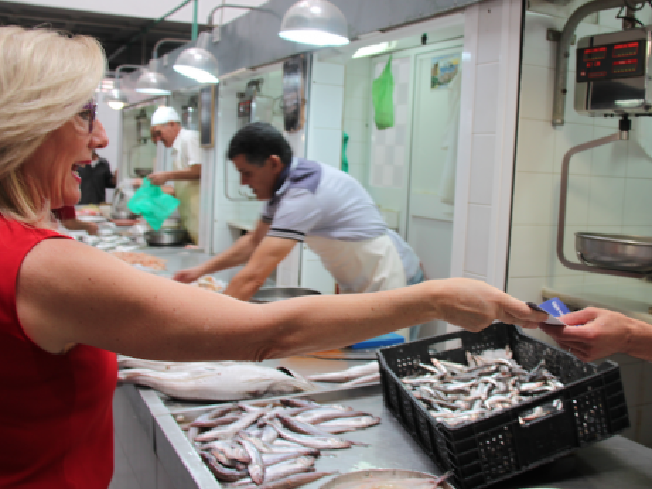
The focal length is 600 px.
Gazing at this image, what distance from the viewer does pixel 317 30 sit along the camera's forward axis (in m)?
3.05

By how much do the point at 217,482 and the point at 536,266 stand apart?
2.04 meters

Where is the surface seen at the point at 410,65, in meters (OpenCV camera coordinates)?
(0.81, -1.70, 5.67)

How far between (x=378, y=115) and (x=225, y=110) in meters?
1.58

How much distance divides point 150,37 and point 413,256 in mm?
7401

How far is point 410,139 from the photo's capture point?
18.8 feet

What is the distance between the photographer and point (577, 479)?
1.55 metres

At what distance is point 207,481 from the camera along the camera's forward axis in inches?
59.3

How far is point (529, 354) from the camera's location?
200cm

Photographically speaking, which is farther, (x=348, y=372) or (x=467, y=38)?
(x=467, y=38)

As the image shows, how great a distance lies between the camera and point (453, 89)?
381 cm

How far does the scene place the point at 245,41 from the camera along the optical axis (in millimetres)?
5418

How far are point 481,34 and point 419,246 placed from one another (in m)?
2.89

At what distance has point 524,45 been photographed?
2761 mm

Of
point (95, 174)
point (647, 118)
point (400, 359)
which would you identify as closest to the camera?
point (400, 359)

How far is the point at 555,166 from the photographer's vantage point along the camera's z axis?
2947 millimetres

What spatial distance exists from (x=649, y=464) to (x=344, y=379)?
1.07 metres

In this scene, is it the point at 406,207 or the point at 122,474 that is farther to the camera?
the point at 406,207

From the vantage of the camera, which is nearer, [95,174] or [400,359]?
[400,359]

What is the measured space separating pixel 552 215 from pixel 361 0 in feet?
6.05

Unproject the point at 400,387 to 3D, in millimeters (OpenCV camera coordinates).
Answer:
(218, 415, 1724)

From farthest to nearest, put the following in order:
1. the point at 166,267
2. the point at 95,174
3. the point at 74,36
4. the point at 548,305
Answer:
the point at 95,174 → the point at 166,267 → the point at 548,305 → the point at 74,36

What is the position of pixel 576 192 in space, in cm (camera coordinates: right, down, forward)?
(130, -27, 302)
